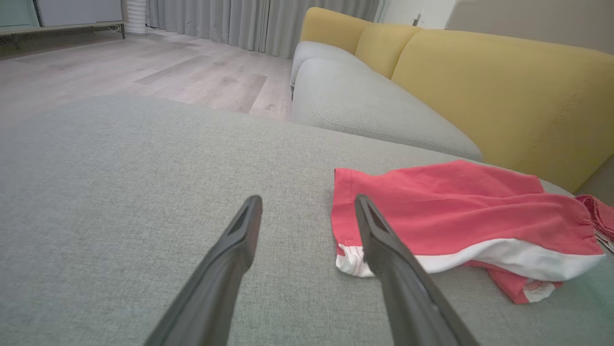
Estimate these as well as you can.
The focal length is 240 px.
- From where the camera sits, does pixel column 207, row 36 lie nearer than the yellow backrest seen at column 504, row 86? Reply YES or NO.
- NO
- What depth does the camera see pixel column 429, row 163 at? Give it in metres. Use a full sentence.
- From where the picture was taken, pixel column 429, row 163 is about 0.396 m away.
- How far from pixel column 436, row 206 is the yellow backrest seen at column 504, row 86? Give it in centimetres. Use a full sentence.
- Measured in 3D, the distance from the yellow backrest seen at column 504, row 86 to pixel column 436, row 206 is 78.8 cm.
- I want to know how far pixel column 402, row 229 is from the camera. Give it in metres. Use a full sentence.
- The estimated depth of pixel column 402, row 229 from the camera is 0.217 m.
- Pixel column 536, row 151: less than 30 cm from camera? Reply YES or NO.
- NO
